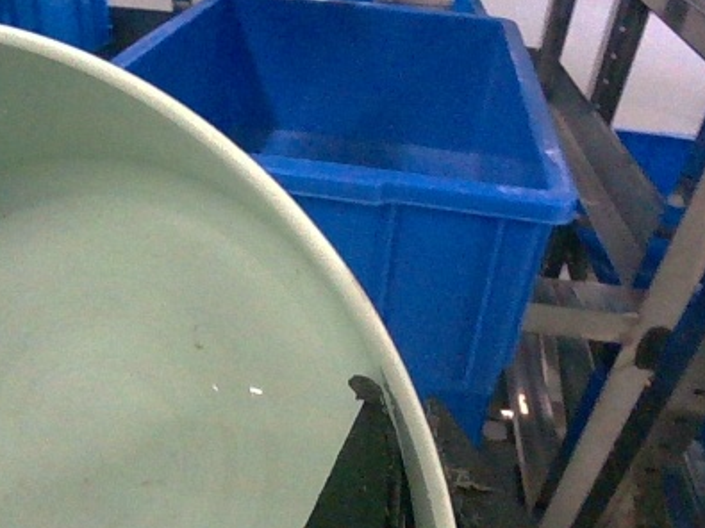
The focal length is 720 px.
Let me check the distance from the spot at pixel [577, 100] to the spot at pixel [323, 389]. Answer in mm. A straight line from the spot at pixel [577, 100] to the spot at pixel [323, 389] would be 1079 millimeters long.
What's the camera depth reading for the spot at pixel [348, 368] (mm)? In this image, the depth of the spot at pixel [348, 368] is roughly 94 millimeters.
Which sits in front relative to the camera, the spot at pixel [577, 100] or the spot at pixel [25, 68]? Looking at the spot at pixel [577, 100] and the spot at pixel [25, 68], what sits nearer the lens is the spot at pixel [25, 68].
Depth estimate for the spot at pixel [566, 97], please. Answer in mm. Judging by eye, the spot at pixel [566, 97] is 1131 millimeters from the camera.
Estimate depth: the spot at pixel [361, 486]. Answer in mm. From where the picture was taken, the spot at pixel [361, 486] is about 76 millimeters away.
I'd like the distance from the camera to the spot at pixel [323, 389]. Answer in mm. In camera coordinates, the spot at pixel [323, 389] has a depth of 99 millimeters.
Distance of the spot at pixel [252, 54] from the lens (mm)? In this image, the depth of the spot at pixel [252, 54] is roughly 872 millimeters.
